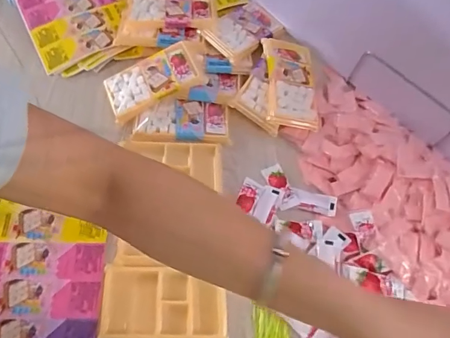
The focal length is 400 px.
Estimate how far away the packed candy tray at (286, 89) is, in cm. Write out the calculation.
Endpoints: (286, 41), (294, 128)
Actual size: about 12.0 cm
Size in pixels = sqrt((294 - 286)^2 + (128 - 41)^2) = 87 px
Depth = focal length * actual size / size in pixels = 400 * 12.0 / 87 = 55.2 cm
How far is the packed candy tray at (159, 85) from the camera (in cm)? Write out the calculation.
Endpoints: (109, 102), (201, 59)
Actual size: about 13.8 cm
Size in pixels = sqrt((201 - 109)^2 + (102 - 59)^2) = 102 px
Depth = focal length * actual size / size in pixels = 400 * 13.8 / 102 = 54.1 cm
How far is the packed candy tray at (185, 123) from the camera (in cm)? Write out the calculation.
Endpoints: (134, 120), (228, 122)
Actual size: about 12.5 cm
Size in pixels = sqrt((228 - 134)^2 + (122 - 120)^2) = 94 px
Depth = focal length * actual size / size in pixels = 400 * 12.5 / 94 = 53.2 cm
